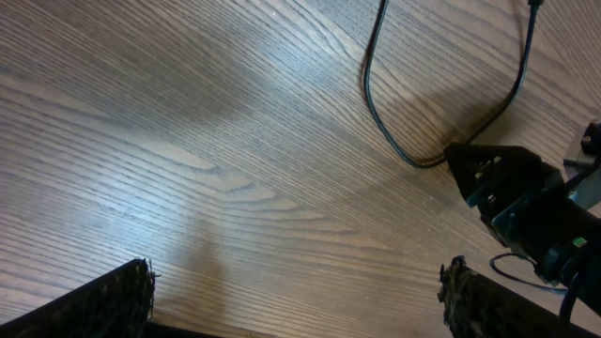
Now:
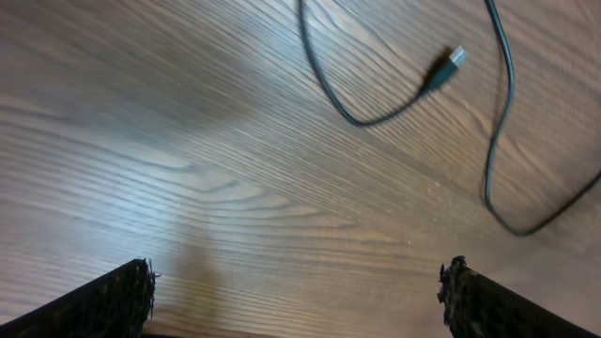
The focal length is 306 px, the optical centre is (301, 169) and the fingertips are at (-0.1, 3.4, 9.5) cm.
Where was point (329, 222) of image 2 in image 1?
[332, 227]
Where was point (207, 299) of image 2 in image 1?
[215, 293]
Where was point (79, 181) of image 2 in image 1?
[116, 175]
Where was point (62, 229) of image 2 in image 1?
[95, 217]
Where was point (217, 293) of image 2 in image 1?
[225, 288]
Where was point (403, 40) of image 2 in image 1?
[403, 68]
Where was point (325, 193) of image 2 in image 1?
[330, 200]
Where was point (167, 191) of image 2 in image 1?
[191, 189]
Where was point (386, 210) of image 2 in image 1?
[384, 220]
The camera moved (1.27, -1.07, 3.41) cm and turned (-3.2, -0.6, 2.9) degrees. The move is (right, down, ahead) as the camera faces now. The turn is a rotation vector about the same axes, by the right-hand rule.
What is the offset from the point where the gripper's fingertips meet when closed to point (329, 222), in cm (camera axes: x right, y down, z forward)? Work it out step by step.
Same point in image 1: (332, 227)
Lens distortion: small
Without the rotation = (332, 227) rotated by (3.2, 0.6, -2.9) degrees = (337, 208)
Shift in y = 208 − 222 = -14 px
Pixels from centre = 208 − 169 = 39 px
Depth = (focal length × move down − pixels from centre × move ahead) / shift = (306 × (-1.07) − 39 × 3.41) / (-14) = (-327.42 − 132.99) / (-14) = -460.41 / (-14) = 32.9 cm
Right of the camera = (x − centre x) × depth / focal length = (329 − 301) × 32.9 / 306 = 3.0 cm
Down from the camera = (y − centre y) × depth / focal length = (222 − 169) × 32.9 / 306 = 5.7 cm
From the fingertips = (right, down, depth) − fingertips = (3.0, 5.7, 32.9) − (-0.1, 3.4, 9.5) = (3.1, 2.3, 23.4) cm
Would the fingertips close on that exact spot? no
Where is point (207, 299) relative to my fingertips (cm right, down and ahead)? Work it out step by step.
Same point in image 1: (215, 293)
Lens distortion: small
Without the rotation = (215, 293) rotated by (3.2, 0.6, -2.9) degrees = (226, 277)
Shift in y = 277 − 299 = -22 px
Pixels from centre = 277 − 169 = 108 px
Depth = (focal length × move down − pixels from centre × move ahead) / shift = (306 × (-1.07) − 108 × 3.41) / (-22) = (-327.42 − 368.28) / (-22) = -695.7 / (-22) = 31.6 cm
Right of the camera = (x − centre x) × depth / focal length = (207 − 301) × 31.6 / 306 = -9.7 cm
Down from the camera = (y − centre y) × depth / focal length = (299 − 169) × 31.6 / 306 = 13.4 cm
From the fingertips = (right, down, depth) − fingertips = (-9.7, 13.4, 31.6) − (-0.1, 3.4, 9.5) = (-9.6, 10.0, 22.1) cm
Would the fingertips close on that exact spot? no
